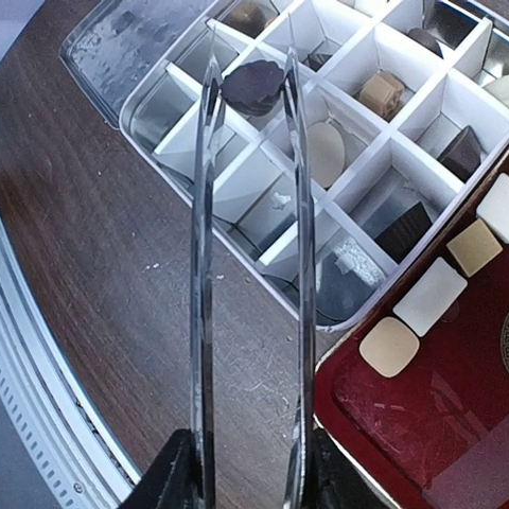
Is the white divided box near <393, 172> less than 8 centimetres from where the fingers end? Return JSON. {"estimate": false}
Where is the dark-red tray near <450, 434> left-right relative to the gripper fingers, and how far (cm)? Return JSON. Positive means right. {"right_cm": 11.1}
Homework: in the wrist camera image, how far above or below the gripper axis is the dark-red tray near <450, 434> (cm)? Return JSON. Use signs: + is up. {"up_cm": -6.9}
